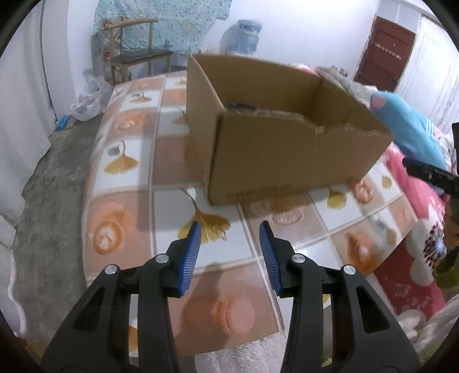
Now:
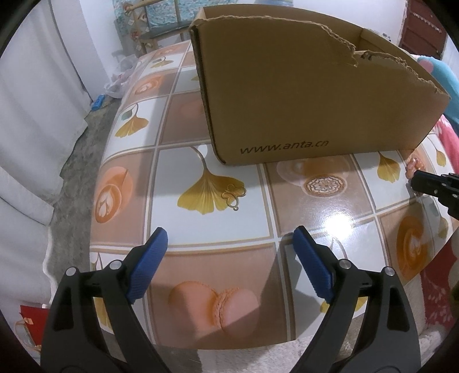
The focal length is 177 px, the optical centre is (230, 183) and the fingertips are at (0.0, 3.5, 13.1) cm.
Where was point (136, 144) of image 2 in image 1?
[130, 183]
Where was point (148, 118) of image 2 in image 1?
[137, 158]
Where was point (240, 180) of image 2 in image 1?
[225, 217]
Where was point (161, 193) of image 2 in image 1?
[162, 228]
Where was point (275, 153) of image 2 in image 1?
[250, 196]
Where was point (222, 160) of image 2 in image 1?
[210, 202]
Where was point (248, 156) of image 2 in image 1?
[230, 199]
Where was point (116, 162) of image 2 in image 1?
[112, 199]
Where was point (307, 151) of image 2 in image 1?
[274, 193]
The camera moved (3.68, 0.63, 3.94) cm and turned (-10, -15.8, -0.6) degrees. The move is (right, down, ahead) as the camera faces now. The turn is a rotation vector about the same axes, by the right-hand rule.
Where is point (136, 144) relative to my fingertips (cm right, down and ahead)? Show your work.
In image 1: (130, 183)
Lens distortion: large, but it has little effect on this depth
With the camera's turn undone = (130, 183) rotated by (10, 15.8, 0.6) degrees = (186, 153)
Parallax in x = 186 − 136 = 50 px
Pixels from centre = 186 − 230 = -44 px
Depth = (focal length × move right − pixels from centre × move ahead) ÷ parallax = (177 × 3.68 − (-44) × 3.94) ÷ 50 = (651.36 − (-173.36)) ÷ 50 = 824.72 ÷ 50 = 16.5 cm
Right of the camera ≈ -9.9 cm
Down from the camera ≈ -4.1 cm
Offset = (right, down, depth) − fingertips = (-9.9, -4.1, 16.5) − (0.0, 3.5, 13.1) = (-9.9, -7.6, 3.4) cm
Would the fingertips close on that exact spot? no
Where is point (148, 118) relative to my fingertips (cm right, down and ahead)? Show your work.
In image 1: (137, 158)
Lens distortion: large, but it has little effect on this depth
With the camera's turn undone = (137, 158) rotated by (10, 15.8, 0.6) degrees = (191, 129)
Parallax in x = 191 − 148 = 43 px
Pixels from centre = 191 − 230 = -39 px
Depth = (focal length × move right − pixels from centre × move ahead) ÷ parallax = (177 × 3.68 − (-39) × 3.94) ÷ 43 = (651.36 − (-153.66)) ÷ 43 = 805.02 ÷ 43 = 18.7 cm
Right of the camera ≈ -10.0 cm
Down from the camera ≈ -7.9 cm
Offset = (right, down, depth) − fingertips = (-10.0, -7.9, 18.7) − (0.0, 3.5, 13.1) = (-10.0, -11.4, 5.6) cm
Would the fingertips close on that exact spot? no
